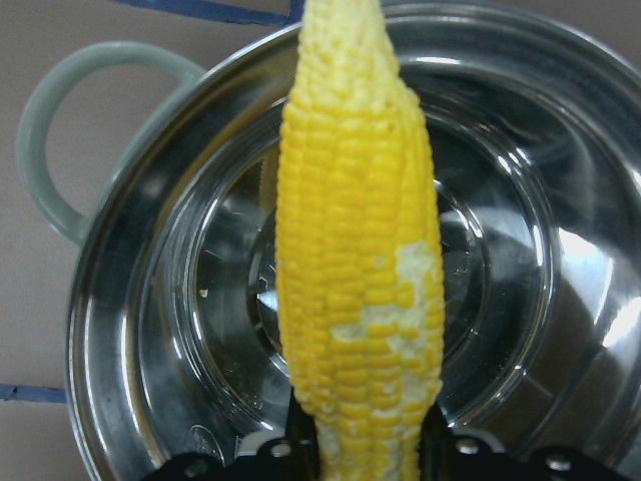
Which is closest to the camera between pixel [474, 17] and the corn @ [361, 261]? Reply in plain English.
Measured from the camera, the closer of pixel [474, 17] and the corn @ [361, 261] is the corn @ [361, 261].
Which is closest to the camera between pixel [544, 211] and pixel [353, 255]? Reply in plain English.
Measured from the camera, the closer of pixel [544, 211] and pixel [353, 255] is pixel [353, 255].
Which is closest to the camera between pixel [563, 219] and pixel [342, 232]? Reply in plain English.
Measured from the camera, the closer of pixel [563, 219] and pixel [342, 232] is pixel [342, 232].
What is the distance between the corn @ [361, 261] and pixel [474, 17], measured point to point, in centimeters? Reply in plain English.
The distance from the corn @ [361, 261] to pixel [474, 17] is 8.7 cm.
